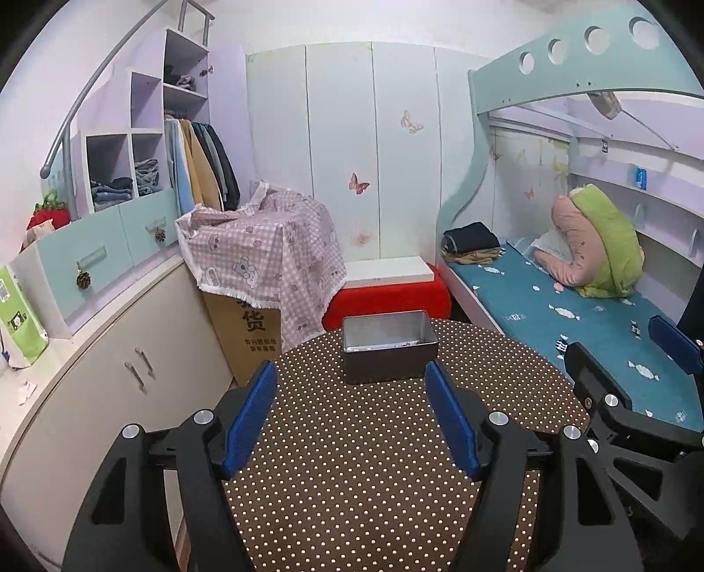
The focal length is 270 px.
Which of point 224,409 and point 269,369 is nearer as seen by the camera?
point 224,409

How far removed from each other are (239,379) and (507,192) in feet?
6.785

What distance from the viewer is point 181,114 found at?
113.2 centimetres

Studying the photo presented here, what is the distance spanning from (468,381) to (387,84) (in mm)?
1681

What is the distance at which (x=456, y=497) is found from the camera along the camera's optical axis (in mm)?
230

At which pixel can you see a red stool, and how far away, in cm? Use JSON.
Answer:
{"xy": [387, 295], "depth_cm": 152.5}

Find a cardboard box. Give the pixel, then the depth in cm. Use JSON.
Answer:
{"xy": [251, 335], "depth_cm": 117.1}

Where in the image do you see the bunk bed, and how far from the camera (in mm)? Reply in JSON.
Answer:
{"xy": [572, 304], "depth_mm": 1031}

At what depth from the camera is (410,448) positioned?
30.3 centimetres

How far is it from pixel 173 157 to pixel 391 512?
140.7 cm

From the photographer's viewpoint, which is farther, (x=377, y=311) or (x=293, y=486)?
(x=377, y=311)

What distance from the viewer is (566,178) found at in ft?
4.953

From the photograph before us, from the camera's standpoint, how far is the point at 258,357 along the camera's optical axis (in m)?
1.226

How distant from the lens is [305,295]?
1.022 metres

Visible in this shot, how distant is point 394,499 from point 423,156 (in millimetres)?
1724

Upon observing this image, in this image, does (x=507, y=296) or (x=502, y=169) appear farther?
(x=502, y=169)

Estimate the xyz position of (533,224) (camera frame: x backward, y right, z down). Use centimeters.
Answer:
(-169.3, 137.2, -54.0)

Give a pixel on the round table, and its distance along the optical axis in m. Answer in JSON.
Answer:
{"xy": [374, 462], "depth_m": 0.290}

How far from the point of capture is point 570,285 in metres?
1.142

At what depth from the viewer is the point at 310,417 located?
0.363 meters

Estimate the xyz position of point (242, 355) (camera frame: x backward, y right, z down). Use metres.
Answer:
(-1.226, -0.539, 0.292)

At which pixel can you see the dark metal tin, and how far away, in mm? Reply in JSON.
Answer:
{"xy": [390, 350], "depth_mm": 387}
